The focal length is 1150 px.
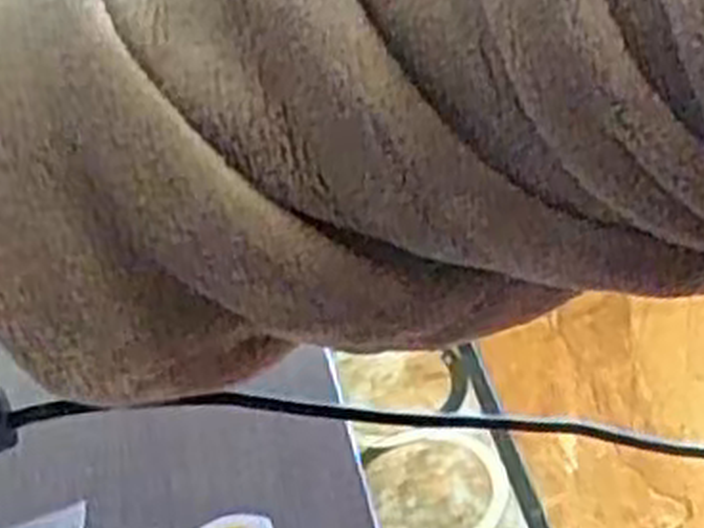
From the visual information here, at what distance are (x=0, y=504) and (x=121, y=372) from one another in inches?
5.54

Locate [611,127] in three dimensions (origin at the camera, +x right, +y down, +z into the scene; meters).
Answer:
(0.056, -0.029, 0.244)

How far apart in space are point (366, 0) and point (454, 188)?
0.159 ft

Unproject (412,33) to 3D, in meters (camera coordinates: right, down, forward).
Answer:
(0.014, -0.053, 0.271)

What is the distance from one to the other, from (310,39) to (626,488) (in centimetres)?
75.2

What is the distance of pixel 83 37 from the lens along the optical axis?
27.8 cm

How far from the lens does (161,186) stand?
27.9cm

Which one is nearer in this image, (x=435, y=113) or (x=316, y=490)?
(x=435, y=113)

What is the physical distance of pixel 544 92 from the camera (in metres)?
0.25

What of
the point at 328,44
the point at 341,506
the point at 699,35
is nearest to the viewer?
the point at 699,35

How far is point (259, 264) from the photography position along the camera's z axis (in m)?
0.29

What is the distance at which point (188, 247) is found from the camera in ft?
0.93

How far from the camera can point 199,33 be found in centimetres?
28.5

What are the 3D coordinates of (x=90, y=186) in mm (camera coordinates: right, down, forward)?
(-60, -18, 279)

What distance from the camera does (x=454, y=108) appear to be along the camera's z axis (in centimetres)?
27.5

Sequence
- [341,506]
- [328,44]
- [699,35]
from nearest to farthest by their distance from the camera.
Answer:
[699,35]
[328,44]
[341,506]

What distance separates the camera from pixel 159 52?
0.28m

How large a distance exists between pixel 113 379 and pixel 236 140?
0.231 feet

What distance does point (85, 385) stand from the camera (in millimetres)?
299

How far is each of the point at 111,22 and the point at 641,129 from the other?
0.428 ft

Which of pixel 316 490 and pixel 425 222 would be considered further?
pixel 316 490

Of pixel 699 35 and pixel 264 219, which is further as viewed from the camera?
pixel 264 219

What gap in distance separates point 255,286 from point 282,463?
0.464ft
